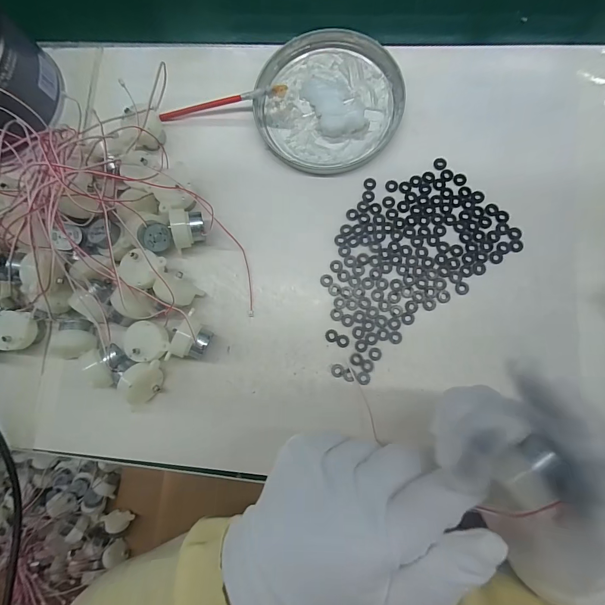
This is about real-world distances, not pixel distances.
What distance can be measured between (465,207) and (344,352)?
0.16 metres

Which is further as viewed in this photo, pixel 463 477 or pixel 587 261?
pixel 587 261

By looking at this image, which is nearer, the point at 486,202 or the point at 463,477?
the point at 463,477

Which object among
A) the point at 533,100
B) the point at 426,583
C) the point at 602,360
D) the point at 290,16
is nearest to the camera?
the point at 426,583

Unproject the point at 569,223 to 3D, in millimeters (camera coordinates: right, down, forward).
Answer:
(219, -65, 268)

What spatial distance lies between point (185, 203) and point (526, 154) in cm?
29.4

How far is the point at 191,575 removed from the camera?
201mm

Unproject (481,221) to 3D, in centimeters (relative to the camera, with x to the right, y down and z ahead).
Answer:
(14.9, -6.8, 27.4)

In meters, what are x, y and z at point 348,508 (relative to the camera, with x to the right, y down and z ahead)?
(0.022, 0.099, 0.157)

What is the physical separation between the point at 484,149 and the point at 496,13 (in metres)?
0.30

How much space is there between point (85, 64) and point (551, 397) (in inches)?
20.16

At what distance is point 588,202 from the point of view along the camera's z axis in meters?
0.27

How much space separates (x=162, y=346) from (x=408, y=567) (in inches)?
8.22

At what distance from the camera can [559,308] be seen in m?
0.26

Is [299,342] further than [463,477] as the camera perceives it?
Yes

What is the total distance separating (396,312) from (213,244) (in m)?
0.17

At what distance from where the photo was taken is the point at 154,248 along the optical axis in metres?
0.27

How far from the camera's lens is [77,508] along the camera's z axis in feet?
1.54

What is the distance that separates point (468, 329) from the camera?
0.26 m

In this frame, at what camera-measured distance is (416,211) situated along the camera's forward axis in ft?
0.92

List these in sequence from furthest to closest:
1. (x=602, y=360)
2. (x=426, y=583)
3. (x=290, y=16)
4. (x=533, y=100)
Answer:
(x=290, y=16), (x=533, y=100), (x=602, y=360), (x=426, y=583)

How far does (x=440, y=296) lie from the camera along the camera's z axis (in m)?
0.27

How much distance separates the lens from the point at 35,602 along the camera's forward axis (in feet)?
1.28
